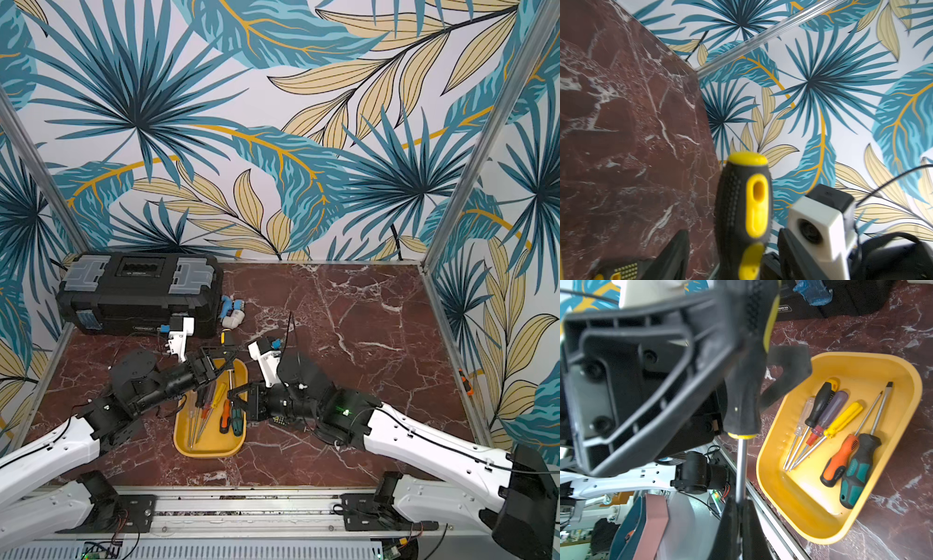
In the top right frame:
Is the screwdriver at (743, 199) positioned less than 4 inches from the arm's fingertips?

Yep.

